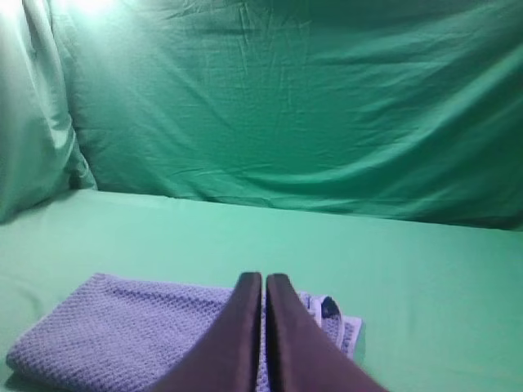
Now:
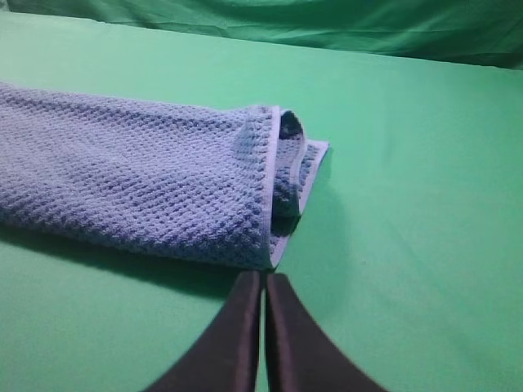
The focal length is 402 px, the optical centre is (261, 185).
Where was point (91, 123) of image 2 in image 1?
[177, 310]
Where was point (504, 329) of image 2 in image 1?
out of view
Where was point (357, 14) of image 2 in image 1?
[376, 188]
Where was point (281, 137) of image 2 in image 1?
[323, 317]
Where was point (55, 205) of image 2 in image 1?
out of view
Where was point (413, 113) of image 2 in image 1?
[431, 284]
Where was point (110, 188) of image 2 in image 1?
hidden
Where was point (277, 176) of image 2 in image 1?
hidden
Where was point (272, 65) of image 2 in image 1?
[310, 236]
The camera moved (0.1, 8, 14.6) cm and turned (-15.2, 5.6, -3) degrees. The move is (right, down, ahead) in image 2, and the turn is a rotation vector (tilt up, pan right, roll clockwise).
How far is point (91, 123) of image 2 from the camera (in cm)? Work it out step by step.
Same point in image 1: (177, 310)
Lens distortion: small
Without the rotation = (177, 310) rotated by (15.2, -5.6, 3) degrees = (136, 196)
Disparity in y = 196 − 123 = 73 px
Pixels from centre = 196 − 185 = 11 px
Depth = (focal length × move down − pixels from centre × move ahead) ÷ disparity = (402 × 8 − 11 × 14.6) ÷ 73 = (3216 − 160.6) ÷ 73 = 3055.4 ÷ 73 = 41.9 cm
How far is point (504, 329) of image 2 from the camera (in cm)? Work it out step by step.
Same point in image 1: out of view, so can't triangulate
Depth by eye ≈ 25.6 cm
